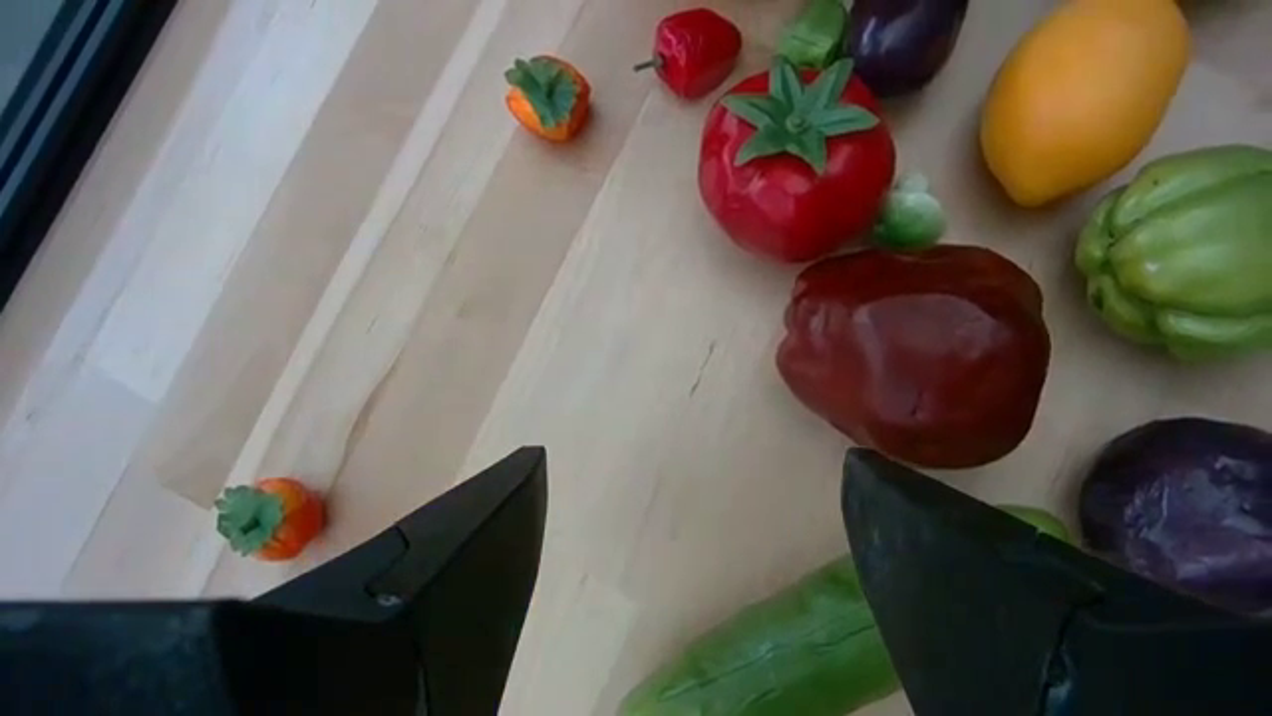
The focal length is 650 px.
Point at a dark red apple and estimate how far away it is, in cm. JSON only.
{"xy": [915, 357], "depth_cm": 19.0}
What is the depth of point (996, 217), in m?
0.26
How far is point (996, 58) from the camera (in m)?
0.27
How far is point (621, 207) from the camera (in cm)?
28.0
